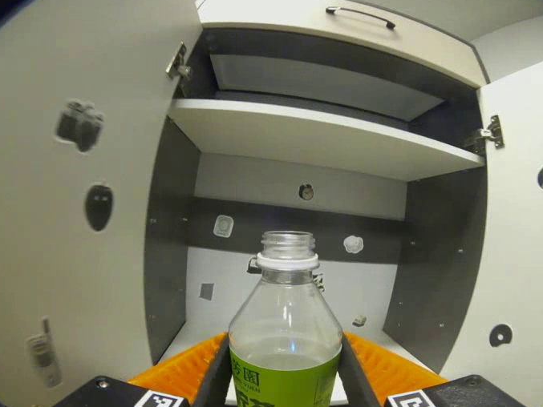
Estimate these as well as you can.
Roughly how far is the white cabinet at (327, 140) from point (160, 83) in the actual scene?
About 25.1 cm.
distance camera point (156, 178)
About 30.6 cm.
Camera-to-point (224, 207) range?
About 51.5 cm.
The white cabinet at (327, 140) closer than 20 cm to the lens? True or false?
False.
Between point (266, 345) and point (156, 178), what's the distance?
About 27.7 cm.
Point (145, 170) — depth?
About 24.0 cm.
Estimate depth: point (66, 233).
About 12.5 cm.
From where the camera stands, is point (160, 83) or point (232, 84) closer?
Point (160, 83).
